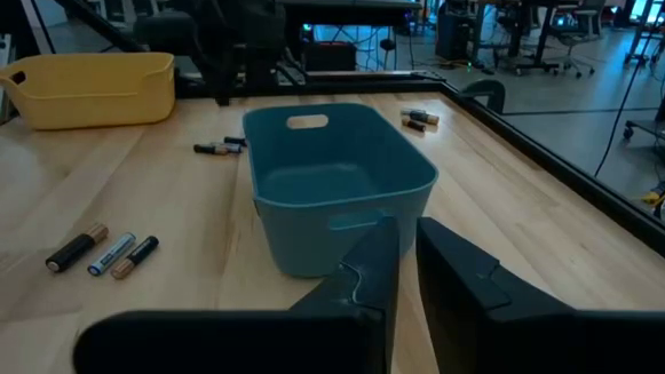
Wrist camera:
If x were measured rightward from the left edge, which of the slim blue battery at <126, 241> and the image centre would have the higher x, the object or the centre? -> the centre
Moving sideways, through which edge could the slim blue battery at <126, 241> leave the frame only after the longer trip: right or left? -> right
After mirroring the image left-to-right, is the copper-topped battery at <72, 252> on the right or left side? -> right
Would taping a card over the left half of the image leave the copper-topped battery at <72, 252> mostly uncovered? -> no
